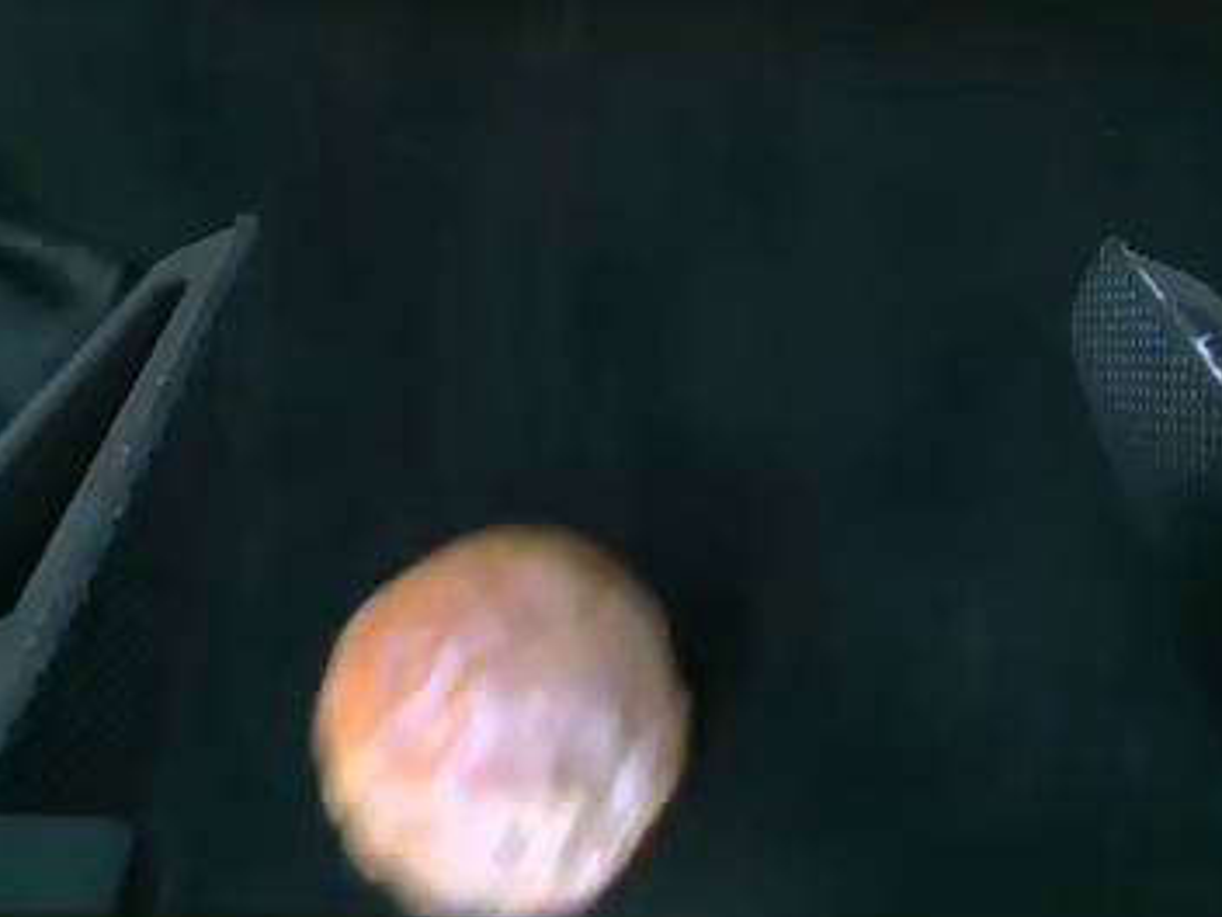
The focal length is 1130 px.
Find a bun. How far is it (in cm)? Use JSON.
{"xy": [501, 727], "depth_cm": 20.8}
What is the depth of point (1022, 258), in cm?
23.3
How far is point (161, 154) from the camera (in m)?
0.246
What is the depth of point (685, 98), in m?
0.236
